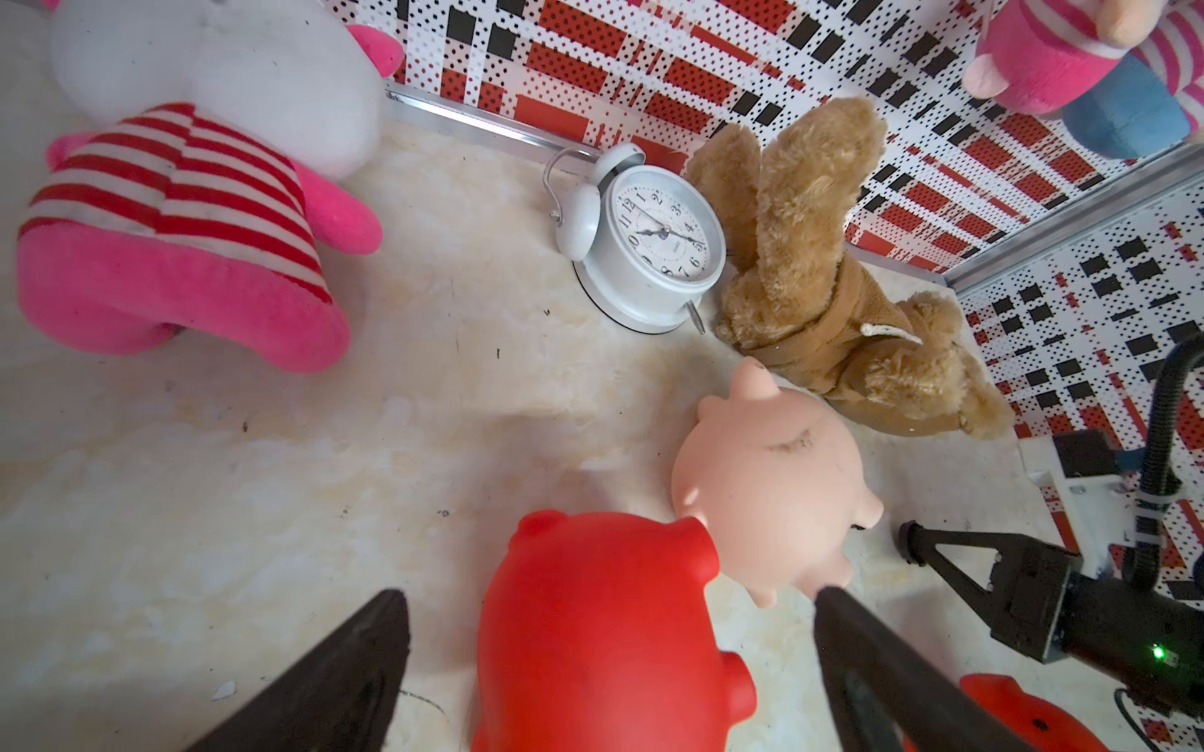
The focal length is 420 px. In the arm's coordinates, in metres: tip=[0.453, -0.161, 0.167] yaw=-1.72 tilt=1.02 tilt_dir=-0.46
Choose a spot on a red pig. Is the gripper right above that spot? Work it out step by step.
Red pig: pixel (600, 637)
Where the gripper would land: (514, 608)
Error right in the image ≈ 0.027 m
Error up in the image ≈ -0.008 m
Image right, in the arm's axes = (cos(yaw), sin(yaw)) = (cos(-1.72), sin(-1.72)) = (-0.149, -0.989)
Image up, in the arm's axes = (-sin(yaw), cos(yaw)) = (0.989, -0.149)
Move = error right × image right + error up × image up = 0.027 × (-0.149, -0.989) + (-0.008) × (0.989, -0.149) = (-0.012, -0.026) m
New position = tip + move = (0.453, -0.161) + (-0.012, -0.026) = (0.441, -0.187) m
Length of the move = √((-0.012)² + (-0.026)²) = 0.029 m
Lined up (within 0.02 m)? 0.029 ≥ 0.02, so no
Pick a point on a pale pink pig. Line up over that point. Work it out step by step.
Pale pink pig: pixel (776, 487)
Where the gripper would land: (514, 608)
Error right in the image ≈ 0.134 m
Error up in the image ≈ 0.053 m
Image right, in the arm's axes = (cos(yaw), sin(yaw)) = (cos(-1.72), sin(-1.72)) = (-0.149, -0.989)
Image up, in the arm's axes = (-sin(yaw), cos(yaw)) = (0.989, -0.149)
Move = error right × image right + error up × image up = 0.134 × (-0.149, -0.989) + 0.053 × (0.989, -0.149) = (0.032, -0.140) m
New position = tip + move = (0.453, -0.161) + (0.032, -0.140) = (0.485, -0.301) m
Length of the move = √(0.032² + (-0.140)²) = 0.144 m
Lined up to begin with (within 0.02 m)? 0.144 ≥ 0.02, so no
